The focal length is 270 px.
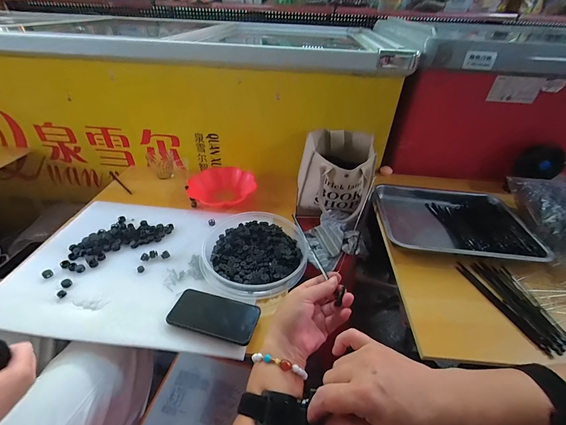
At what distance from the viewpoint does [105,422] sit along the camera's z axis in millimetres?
458

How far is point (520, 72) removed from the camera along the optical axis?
799 millimetres

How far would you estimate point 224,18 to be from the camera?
1.868 m

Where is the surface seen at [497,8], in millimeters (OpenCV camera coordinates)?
(1569, -1492, 1984)

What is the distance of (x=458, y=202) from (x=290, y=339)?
64.9cm

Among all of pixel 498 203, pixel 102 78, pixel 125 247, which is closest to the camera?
pixel 125 247

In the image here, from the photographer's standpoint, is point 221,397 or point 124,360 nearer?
point 124,360

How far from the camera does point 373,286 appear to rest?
1184 millimetres

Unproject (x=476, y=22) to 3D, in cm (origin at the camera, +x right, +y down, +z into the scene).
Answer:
(145.7, -143.4, 204.8)

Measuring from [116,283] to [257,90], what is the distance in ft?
2.484

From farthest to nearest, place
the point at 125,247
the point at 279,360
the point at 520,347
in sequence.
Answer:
the point at 125,247, the point at 520,347, the point at 279,360

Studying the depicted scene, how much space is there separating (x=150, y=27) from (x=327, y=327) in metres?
2.350

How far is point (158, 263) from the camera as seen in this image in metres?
0.606

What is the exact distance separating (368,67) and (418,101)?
1.150 ft

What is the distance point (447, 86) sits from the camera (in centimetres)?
84.3

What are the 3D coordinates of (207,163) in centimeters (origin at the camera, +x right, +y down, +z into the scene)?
(-26.0, -16.8, 93.0)

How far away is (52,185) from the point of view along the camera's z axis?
1044mm

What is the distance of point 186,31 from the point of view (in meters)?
1.916

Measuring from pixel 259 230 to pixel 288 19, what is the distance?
5.747 ft

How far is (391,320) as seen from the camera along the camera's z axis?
105.6 cm

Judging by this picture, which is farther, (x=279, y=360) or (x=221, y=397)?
(x=221, y=397)

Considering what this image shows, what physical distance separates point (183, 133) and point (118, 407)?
34.93 inches

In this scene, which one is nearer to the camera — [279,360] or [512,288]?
[279,360]
